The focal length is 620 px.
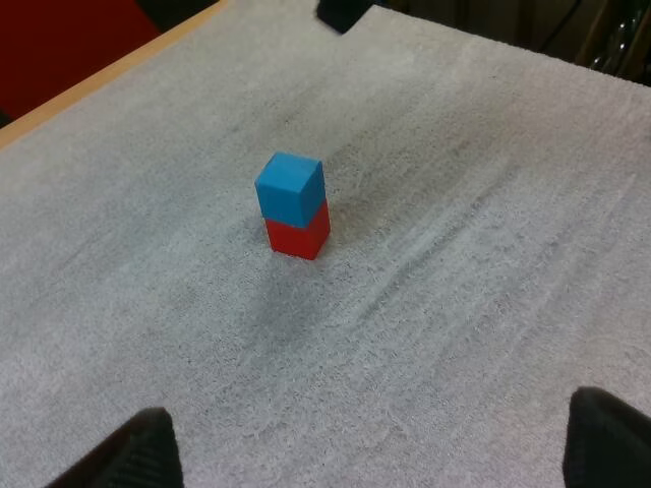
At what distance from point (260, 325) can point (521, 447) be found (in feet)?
0.68

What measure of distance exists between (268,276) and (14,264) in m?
0.23

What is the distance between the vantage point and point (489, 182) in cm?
56.9

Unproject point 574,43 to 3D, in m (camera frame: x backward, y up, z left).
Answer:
(-1.831, 0.622, -0.690)

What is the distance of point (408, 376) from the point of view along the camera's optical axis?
44.1cm

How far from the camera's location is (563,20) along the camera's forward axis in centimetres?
176.3

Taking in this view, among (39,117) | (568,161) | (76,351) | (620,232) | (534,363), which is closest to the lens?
(534,363)

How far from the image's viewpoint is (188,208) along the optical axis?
57.8 centimetres

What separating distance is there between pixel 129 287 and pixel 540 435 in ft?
1.11

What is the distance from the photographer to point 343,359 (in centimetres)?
45.5

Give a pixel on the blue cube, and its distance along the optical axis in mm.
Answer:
(290,188), 466 mm

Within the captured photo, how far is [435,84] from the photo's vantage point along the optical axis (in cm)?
68.0

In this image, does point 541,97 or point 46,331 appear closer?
point 46,331

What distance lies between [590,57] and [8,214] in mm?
1284

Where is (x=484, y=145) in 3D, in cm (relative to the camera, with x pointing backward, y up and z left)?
(-60.5, 10.6, -14.2)

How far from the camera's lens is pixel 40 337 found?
49.2cm

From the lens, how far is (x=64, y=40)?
102.5 cm

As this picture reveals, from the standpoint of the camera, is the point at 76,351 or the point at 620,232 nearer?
the point at 76,351

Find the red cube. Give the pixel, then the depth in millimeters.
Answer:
(299, 231), 496 millimeters
